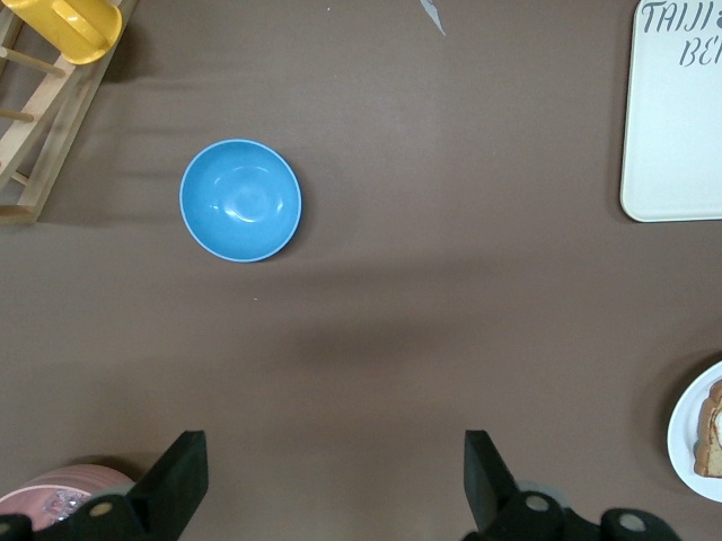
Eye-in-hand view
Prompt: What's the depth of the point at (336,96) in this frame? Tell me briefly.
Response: Seen from the camera, the point at (336,96) lies at a depth of 505 millimeters.

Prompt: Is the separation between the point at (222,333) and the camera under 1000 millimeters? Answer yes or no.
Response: Yes.

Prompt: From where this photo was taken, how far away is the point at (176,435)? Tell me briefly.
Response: From the lens, the point at (176,435) is about 592 millimeters away.

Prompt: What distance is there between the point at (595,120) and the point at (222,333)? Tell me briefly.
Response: Between the point at (595,120) and the point at (222,333), the distance is 527 millimeters.

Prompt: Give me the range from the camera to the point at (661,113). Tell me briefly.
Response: The range from the camera to the point at (661,113) is 512 millimeters.

